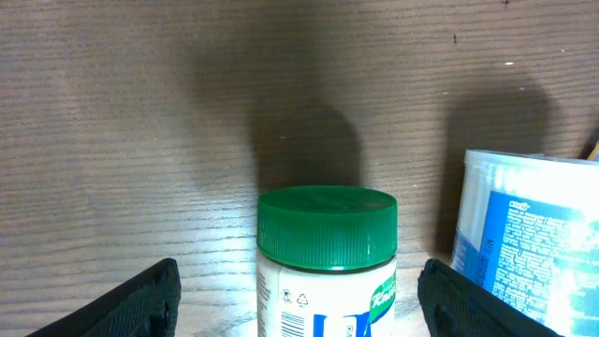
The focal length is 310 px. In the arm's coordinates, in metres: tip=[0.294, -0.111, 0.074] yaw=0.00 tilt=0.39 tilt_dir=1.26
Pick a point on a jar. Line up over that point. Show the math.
Jar: at (328, 225)
Going straight down, the gripper lands at: (291, 248)
Gap right in the image ≈ 0.014 m
Gap up in the image ≈ 0.009 m
Image right, in the arm's axes = (cos(yaw), sin(yaw)) = (cos(0.00), sin(0.00)) = (1.000, 0.000)
Image up, in the arm's axes = (-sin(yaw), cos(yaw)) = (0.000, 1.000)
Move = gap right × image right + gap up × image up = 0.014 × (1.000, 0.000) + 0.009 × (0.000, 1.000) = (0.014, 0.009) m
New position = tip + move = (0.294, -0.111) + (0.014, 0.009) = (0.308, -0.102) m
Length of the move = √(0.014² + 0.009²) = 0.017 m
Lined up before moving (within 0.02 m)? 0.017 < 0.02, so yes
